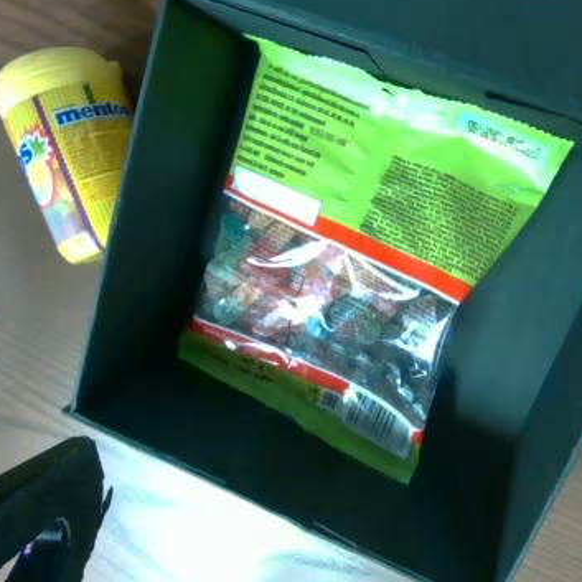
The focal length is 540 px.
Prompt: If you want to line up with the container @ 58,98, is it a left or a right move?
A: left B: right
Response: A

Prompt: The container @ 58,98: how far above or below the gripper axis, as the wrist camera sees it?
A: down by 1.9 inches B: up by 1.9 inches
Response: B

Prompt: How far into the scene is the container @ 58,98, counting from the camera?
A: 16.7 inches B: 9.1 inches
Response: B

